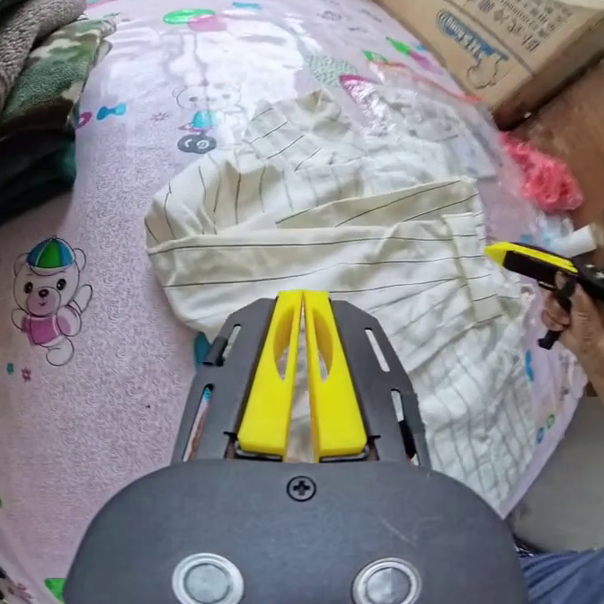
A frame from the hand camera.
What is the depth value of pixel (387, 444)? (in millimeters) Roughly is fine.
61 millimetres
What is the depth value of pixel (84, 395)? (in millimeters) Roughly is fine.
171 millimetres
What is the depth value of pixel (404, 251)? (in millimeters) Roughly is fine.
270 millimetres
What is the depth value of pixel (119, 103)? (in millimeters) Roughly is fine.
225 millimetres
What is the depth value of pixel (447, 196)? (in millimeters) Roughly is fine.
301 millimetres
